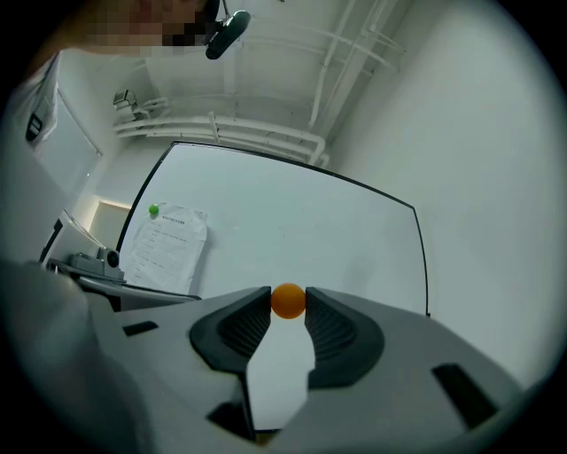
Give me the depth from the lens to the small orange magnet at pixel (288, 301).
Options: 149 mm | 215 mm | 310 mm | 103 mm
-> 103 mm
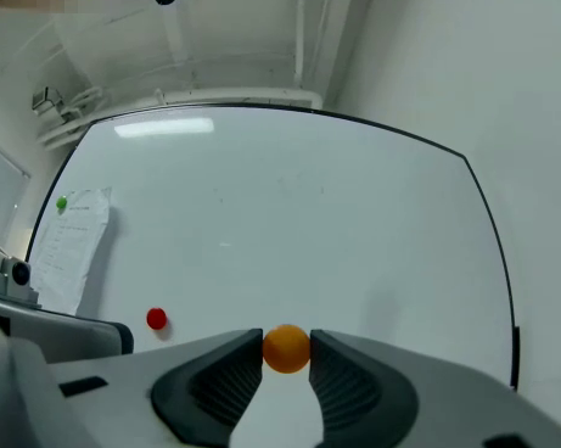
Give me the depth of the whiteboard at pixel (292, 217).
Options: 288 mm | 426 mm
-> 288 mm
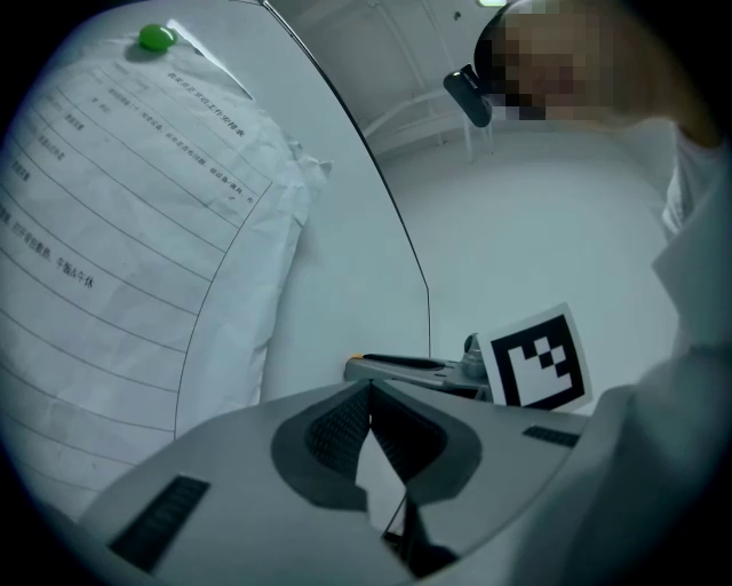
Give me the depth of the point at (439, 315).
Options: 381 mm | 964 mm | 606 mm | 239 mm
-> 964 mm
